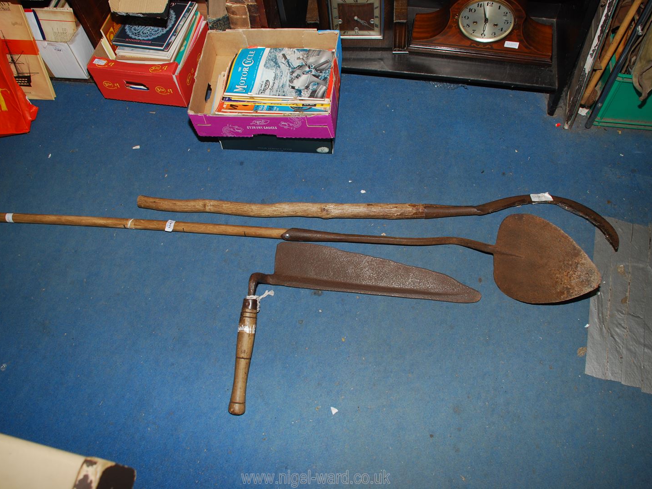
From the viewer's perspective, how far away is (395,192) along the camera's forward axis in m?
2.43

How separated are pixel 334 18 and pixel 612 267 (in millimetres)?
2070

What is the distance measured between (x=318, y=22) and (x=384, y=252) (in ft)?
5.07

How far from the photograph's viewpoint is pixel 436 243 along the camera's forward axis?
7.11ft

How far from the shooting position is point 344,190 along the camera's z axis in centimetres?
245

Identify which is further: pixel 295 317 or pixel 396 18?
pixel 396 18

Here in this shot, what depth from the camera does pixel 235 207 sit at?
229 centimetres

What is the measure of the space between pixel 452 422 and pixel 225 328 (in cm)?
116

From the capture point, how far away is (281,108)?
91.4 inches

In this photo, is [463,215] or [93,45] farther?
[93,45]

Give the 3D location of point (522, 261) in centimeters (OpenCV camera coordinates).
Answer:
(95, 8, 211)

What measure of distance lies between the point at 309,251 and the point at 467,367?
0.94 metres

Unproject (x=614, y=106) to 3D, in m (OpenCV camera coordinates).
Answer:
(1.60, -0.77, 2.44)

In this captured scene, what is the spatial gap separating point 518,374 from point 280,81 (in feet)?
6.35

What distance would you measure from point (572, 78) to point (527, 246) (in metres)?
1.14

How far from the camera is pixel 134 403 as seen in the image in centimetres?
204

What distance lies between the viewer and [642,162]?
2445 millimetres

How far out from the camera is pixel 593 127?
2568mm

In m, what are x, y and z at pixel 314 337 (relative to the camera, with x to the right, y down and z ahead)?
(-0.06, 0.46, 2.13)

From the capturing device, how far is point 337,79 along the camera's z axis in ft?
8.19
